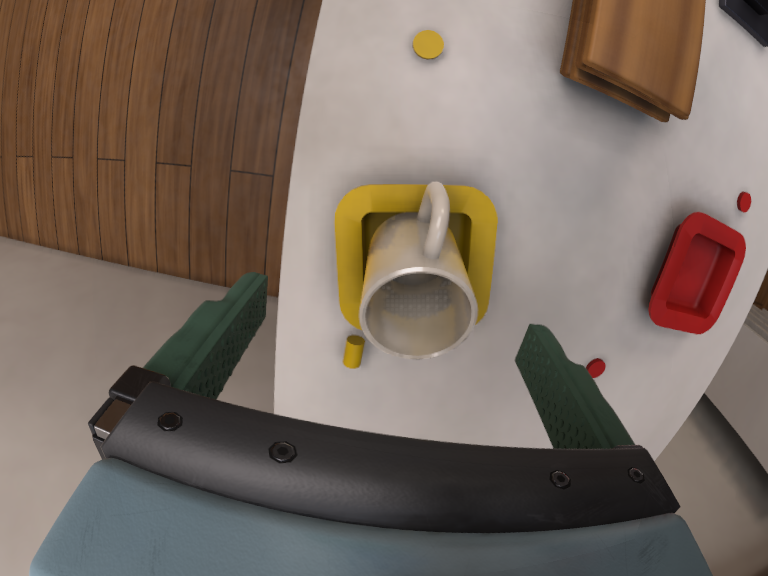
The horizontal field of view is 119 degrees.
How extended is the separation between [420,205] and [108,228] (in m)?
1.33

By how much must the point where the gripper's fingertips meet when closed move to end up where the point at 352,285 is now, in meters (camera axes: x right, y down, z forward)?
(-0.032, -0.016, 0.149)

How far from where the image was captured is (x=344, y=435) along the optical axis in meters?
0.06

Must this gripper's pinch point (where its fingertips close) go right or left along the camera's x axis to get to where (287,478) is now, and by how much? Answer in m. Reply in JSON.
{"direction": "left", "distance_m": 0.021}

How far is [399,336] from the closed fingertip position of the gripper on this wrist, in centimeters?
11.7

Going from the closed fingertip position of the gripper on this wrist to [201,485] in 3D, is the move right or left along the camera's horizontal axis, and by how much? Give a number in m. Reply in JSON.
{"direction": "left", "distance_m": 0.033}

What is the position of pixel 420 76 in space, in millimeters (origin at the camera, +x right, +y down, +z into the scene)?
(29, -165, 257)

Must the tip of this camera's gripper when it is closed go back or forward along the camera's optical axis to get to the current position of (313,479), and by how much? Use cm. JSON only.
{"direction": "back", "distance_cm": 10.1}

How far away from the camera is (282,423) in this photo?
61 mm

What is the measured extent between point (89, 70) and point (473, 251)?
1.42 m

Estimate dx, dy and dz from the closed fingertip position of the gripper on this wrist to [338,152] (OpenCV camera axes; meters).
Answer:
(-0.043, -0.123, 0.133)

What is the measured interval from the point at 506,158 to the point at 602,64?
0.377ft

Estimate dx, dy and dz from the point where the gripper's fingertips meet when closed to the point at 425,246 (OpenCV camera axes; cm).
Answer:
(1.9, -3.9, 6.9)

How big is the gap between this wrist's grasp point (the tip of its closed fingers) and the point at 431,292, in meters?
0.16

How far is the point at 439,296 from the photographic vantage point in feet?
0.97

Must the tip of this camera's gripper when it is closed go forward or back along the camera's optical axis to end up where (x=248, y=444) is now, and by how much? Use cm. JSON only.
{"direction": "back", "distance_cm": 9.7}

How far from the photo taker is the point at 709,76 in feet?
0.74

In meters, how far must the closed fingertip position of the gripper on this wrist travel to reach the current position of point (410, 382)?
0.24

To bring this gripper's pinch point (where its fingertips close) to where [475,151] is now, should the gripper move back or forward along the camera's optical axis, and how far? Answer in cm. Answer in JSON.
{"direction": "forward", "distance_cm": 12.9}

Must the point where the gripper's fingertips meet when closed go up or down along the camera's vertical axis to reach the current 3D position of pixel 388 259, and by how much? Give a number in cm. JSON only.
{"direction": "up", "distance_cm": 3.2}
